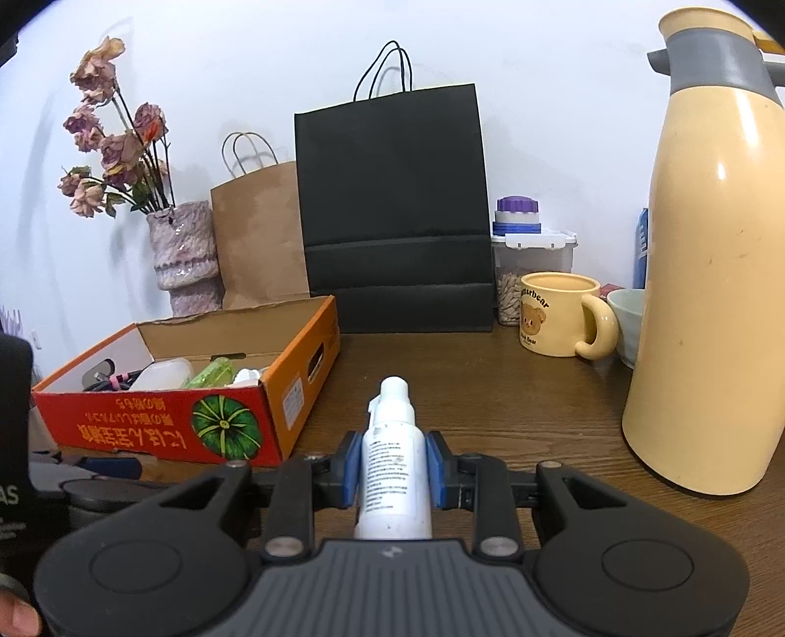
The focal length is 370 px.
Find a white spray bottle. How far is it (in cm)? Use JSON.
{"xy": [393, 478], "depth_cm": 10.7}
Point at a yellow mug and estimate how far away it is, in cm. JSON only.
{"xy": [565, 319], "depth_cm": 36.3}
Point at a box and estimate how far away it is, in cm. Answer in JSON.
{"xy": [153, 419], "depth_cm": 24.7}
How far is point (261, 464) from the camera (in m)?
0.26
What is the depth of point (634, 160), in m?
0.43
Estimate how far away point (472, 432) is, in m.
0.28
